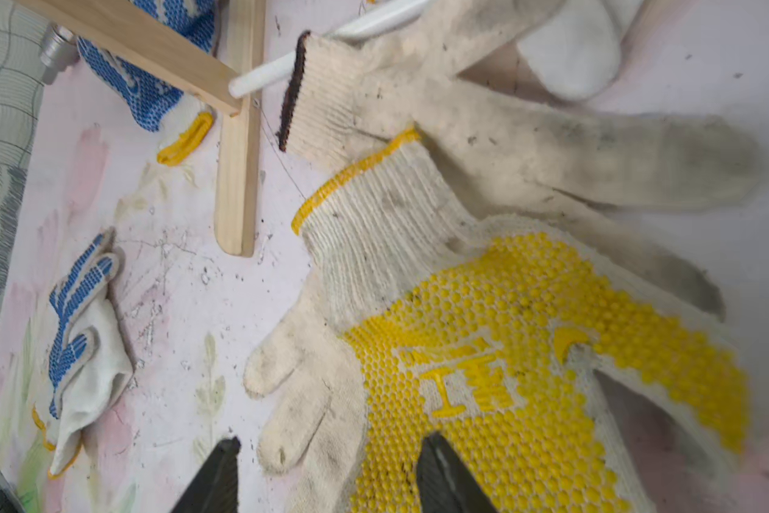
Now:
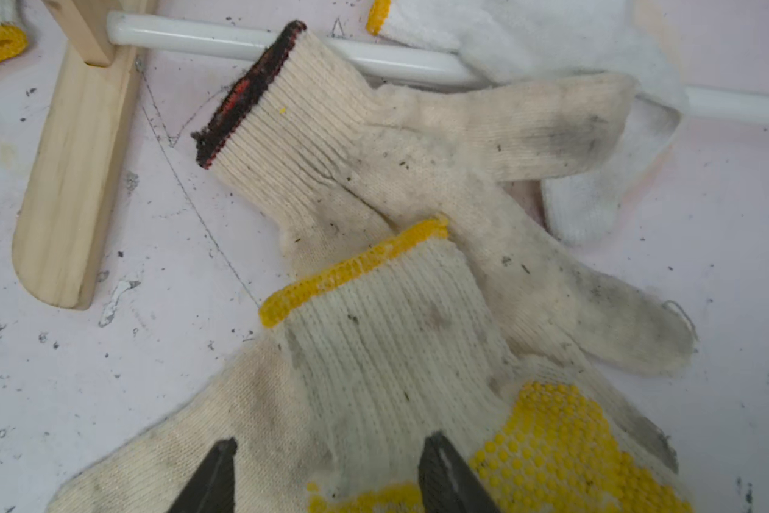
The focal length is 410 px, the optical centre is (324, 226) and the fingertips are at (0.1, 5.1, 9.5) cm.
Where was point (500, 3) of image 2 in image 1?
out of view
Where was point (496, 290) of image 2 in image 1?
[473, 168]
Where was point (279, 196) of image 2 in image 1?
[323, 153]
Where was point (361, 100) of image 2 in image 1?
[351, 63]
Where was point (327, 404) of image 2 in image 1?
[328, 276]
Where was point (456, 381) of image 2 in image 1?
[412, 245]
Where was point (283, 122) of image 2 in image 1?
[313, 103]
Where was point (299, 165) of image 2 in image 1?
[329, 127]
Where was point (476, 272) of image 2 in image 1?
[451, 158]
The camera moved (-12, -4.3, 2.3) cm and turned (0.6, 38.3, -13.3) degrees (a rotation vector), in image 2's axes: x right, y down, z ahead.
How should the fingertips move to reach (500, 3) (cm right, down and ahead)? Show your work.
Match in image 1: out of view, so can't triangulate
Depth ≈ 17.3 cm
Right of the camera ≈ 7.4 cm
Down from the camera ≈ -8.8 cm
Offset = (right, down, depth) − fingertips = (7.4, -8.8, 17.3) − (0.1, 5.1, 9.5) = (7.3, -13.9, 7.8) cm
Between the fingers? no
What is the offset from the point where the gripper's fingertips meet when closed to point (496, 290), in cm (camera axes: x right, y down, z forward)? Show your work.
Match in image 1: (473, 168)
Lens distortion: small
Corrected for the turn = (473, 168) rotated by (-0.6, -38.3, 13.3) degrees = (200, 176)
Disparity in x = 200 − 496 = -296 px
Pixels from centre = 200 − 324 = -124 px
Depth = (focal length × move right − pixels from centre × move ahead) / disparity = (410 × (-12) − (-124) × 2.3) / (-296) = (-4920 − (-285.2)) / (-296) = -4634.8 / (-296) = 15.7 cm
Right of the camera ≈ 6.6 cm
Down from the camera ≈ 2.3 cm
Offset = (right, down, depth) − fingertips = (6.6, 2.3, 15.7) − (0.1, 5.1, 9.5) = (6.5, -2.8, 6.2) cm
Between the fingers? no
